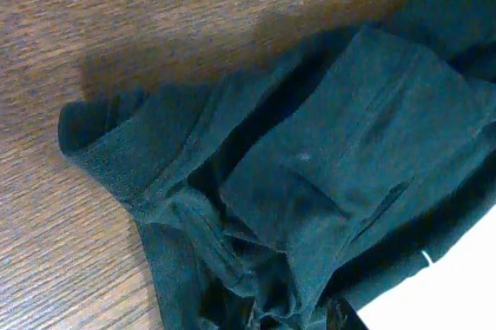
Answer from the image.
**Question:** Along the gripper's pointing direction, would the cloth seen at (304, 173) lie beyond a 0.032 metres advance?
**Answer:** yes

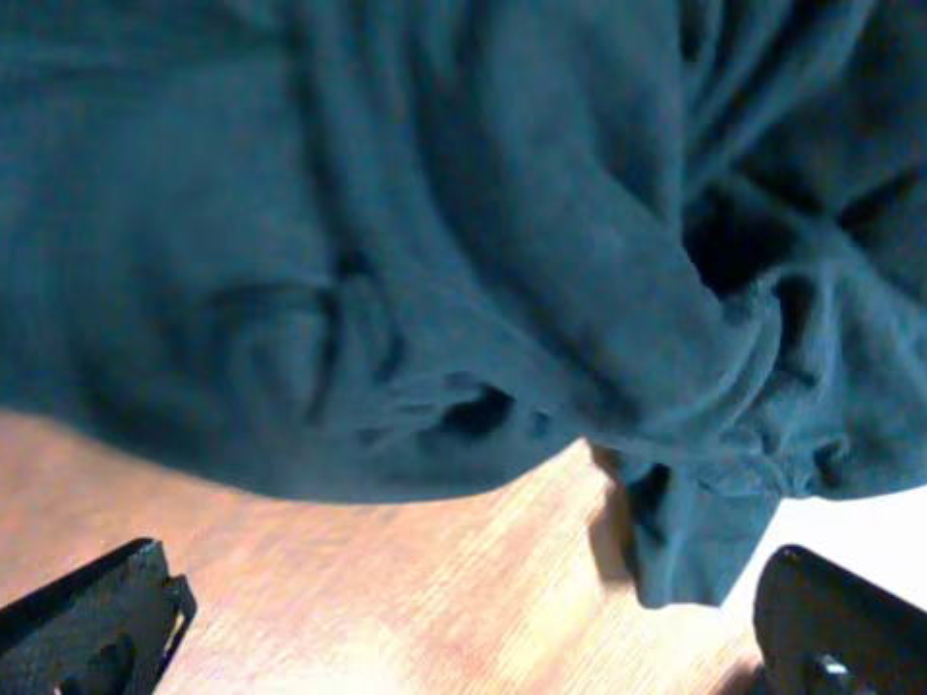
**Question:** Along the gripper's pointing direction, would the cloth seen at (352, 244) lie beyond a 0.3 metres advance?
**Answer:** no

